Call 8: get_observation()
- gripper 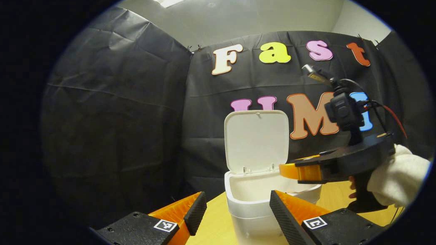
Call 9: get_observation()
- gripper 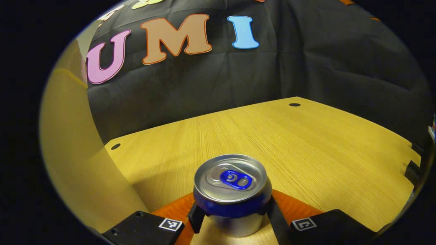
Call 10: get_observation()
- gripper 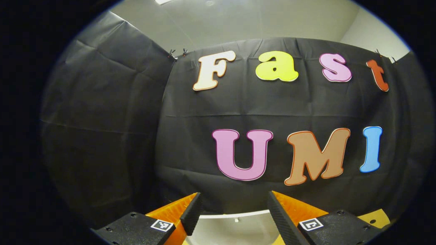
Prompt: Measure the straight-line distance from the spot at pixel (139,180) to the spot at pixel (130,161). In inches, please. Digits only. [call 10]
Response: 5.3

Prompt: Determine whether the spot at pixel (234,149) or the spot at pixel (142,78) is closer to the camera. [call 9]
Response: spot at pixel (234,149)

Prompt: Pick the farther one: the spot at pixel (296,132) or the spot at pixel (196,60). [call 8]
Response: spot at pixel (196,60)

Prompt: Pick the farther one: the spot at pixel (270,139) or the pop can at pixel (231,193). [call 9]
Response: spot at pixel (270,139)

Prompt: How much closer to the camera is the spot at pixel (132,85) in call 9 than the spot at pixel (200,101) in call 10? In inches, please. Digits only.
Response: 9.1

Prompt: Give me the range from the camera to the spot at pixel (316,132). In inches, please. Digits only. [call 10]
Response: 17.7

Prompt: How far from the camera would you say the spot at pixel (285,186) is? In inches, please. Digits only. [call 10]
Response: 19.1

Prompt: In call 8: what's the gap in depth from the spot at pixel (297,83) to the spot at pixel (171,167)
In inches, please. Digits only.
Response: 5.3

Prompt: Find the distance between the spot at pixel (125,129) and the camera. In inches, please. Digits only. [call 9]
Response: 22.7

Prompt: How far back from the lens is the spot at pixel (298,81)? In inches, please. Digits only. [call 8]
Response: 25.8

